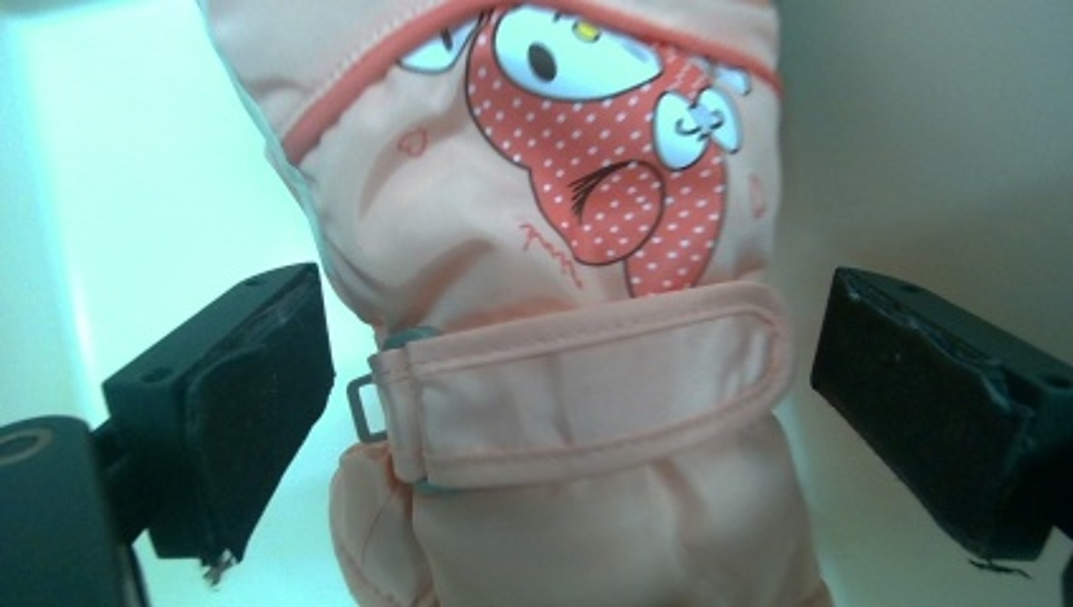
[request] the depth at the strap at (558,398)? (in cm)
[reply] 6.6cm.
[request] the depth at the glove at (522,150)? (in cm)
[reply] 8.1cm.
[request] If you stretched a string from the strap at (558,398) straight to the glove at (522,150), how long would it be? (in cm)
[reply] 3.7cm.
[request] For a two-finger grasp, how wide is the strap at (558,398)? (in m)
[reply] 0.020m.
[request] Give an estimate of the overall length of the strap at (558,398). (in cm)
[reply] 5.5cm.
